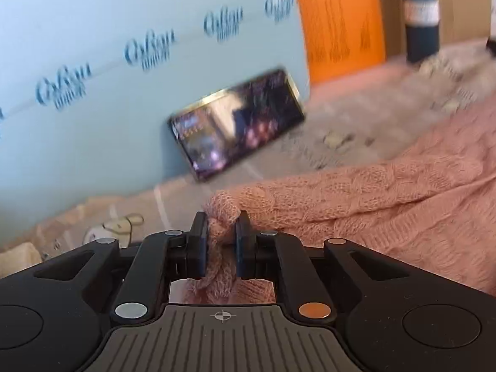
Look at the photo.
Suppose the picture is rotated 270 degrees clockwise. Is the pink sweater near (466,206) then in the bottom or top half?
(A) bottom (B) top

(B) top

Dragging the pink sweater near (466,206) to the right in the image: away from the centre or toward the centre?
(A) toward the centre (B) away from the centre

(B) away from the centre

